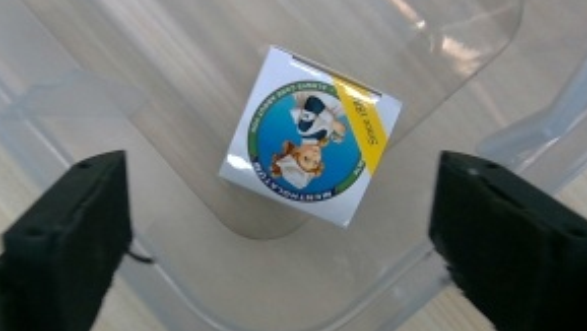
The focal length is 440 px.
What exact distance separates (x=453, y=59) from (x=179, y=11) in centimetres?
13.1

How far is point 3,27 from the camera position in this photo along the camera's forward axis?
0.601 feet

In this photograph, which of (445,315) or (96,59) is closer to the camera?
(96,59)

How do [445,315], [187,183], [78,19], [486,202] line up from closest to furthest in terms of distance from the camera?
1. [486,202]
2. [78,19]
3. [187,183]
4. [445,315]

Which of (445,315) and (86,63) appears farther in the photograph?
(445,315)

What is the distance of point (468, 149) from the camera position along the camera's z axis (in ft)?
0.760

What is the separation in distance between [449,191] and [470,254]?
13 mm

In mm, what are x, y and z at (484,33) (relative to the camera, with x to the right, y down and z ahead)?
(89, -62, 216)

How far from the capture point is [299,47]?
20.6 centimetres

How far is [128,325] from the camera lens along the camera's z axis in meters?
0.233

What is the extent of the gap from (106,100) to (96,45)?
0.083 ft

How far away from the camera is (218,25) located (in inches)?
7.77

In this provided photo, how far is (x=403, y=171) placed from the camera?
9.05 inches

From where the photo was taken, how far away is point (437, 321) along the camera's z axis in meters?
0.258

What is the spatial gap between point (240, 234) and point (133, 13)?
119mm

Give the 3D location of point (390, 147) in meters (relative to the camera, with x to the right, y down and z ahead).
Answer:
(0.047, -0.009, 0.225)

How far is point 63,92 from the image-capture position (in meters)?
0.194

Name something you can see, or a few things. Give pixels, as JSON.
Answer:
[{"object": "small white carton", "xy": [311, 137]}]
